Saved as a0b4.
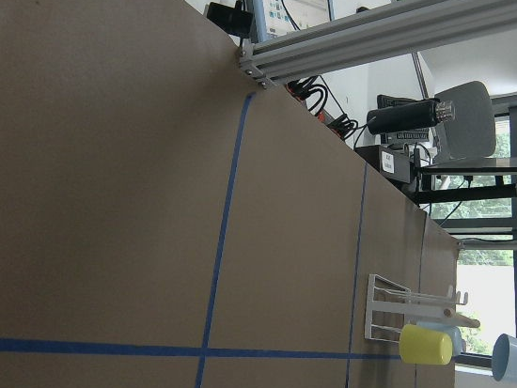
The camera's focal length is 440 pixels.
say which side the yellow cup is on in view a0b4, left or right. right
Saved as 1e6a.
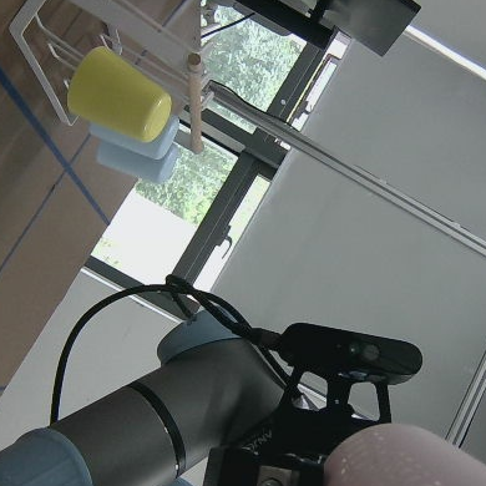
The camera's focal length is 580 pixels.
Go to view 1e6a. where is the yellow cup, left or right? left
